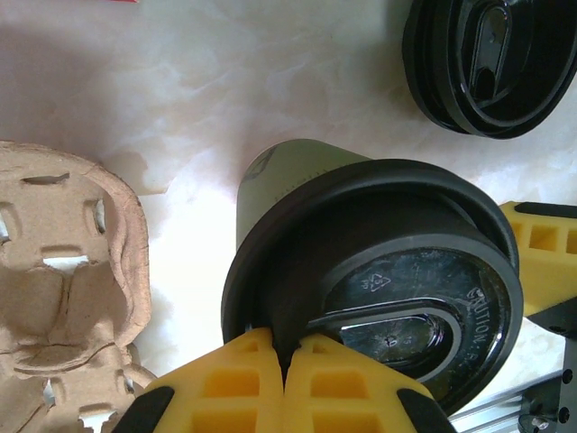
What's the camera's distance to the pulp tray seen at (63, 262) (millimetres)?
188 millimetres
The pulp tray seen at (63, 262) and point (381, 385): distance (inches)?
7.2 inches
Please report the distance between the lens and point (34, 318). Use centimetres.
17.1 centimetres
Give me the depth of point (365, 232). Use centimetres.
7.7 centimetres
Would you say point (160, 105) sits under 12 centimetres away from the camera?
no
